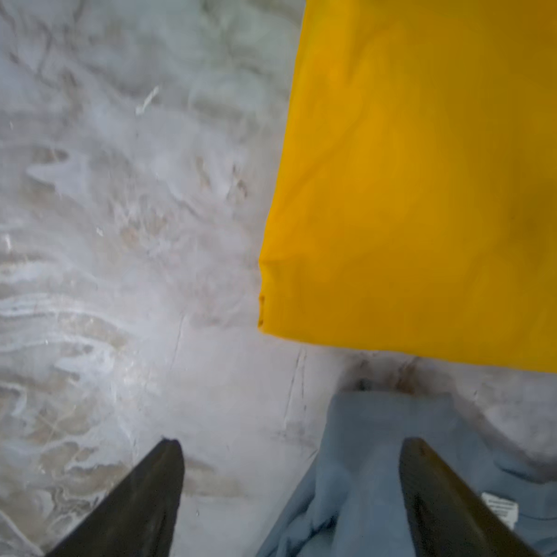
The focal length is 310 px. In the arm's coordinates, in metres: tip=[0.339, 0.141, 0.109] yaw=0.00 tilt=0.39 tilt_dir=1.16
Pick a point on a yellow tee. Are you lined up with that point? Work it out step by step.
Yellow tee: pixel (481, 193)
Spot straight below the gripper: (270, 349)
Gap right in the picture ≈ 0.118 m
Gap up in the picture ≈ 0.085 m
Picture right, in the arm's axes = (cos(yaw), sin(yaw)) = (cos(0.00), sin(0.00)) = (1.000, 0.000)
Picture up, in the arm's axes = (-sin(yaw), cos(yaw)) = (0.000, 1.000)
Move = gap right × picture right + gap up × picture up = 0.118 × (1.000, 0.000) + 0.085 × (0.000, 1.000) = (0.118, 0.085) m
Target = tip + move = (0.339, 0.141) + (0.118, 0.085) = (0.457, 0.226) m
Distance to move = √(0.118² + 0.085²) = 0.145 m
Lined up (within 0.02 m)? 0.145 ≥ 0.02, so no
